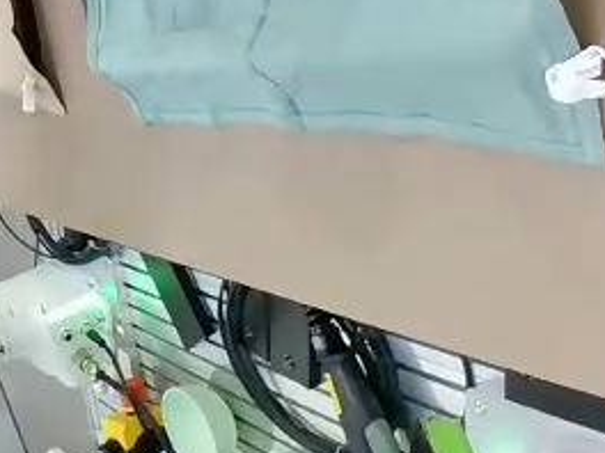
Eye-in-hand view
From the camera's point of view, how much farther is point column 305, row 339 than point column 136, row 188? 0.106 m.
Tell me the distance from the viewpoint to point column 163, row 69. 0.535 m.
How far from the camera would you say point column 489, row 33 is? 0.340 m.
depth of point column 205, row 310 0.940 m.
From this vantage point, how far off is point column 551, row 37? 0.320 m.
